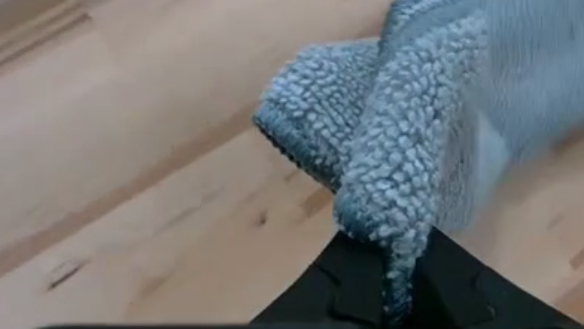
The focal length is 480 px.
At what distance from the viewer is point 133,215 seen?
183mm

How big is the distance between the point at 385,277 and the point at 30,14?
16.7 cm

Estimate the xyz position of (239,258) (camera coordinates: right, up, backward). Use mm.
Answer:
(-19, -35, -187)

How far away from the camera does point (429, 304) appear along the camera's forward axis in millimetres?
69

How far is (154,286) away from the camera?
0.182 metres

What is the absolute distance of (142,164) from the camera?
184 mm

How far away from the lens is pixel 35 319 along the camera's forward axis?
0.177 metres

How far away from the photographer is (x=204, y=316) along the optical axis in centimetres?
18.4

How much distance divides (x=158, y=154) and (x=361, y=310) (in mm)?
138

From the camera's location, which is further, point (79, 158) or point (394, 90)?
point (79, 158)

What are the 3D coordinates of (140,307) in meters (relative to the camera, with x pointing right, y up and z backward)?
(-0.053, -0.051, -0.181)

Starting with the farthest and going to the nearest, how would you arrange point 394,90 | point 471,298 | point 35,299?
point 35,299 → point 394,90 → point 471,298

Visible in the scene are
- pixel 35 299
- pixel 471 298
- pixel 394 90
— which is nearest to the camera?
pixel 471 298

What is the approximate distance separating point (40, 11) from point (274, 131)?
117 millimetres

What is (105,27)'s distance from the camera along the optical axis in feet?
0.605

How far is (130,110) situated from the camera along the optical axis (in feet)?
0.604

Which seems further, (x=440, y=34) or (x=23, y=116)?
(x=23, y=116)

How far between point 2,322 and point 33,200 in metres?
0.042

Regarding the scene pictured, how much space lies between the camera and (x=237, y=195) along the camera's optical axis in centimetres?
18.8

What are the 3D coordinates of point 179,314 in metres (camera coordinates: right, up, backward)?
(-0.040, -0.055, -0.183)

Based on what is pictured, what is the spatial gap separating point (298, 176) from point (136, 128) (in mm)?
63

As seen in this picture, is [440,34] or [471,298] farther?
[440,34]

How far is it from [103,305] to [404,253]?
5.33 inches
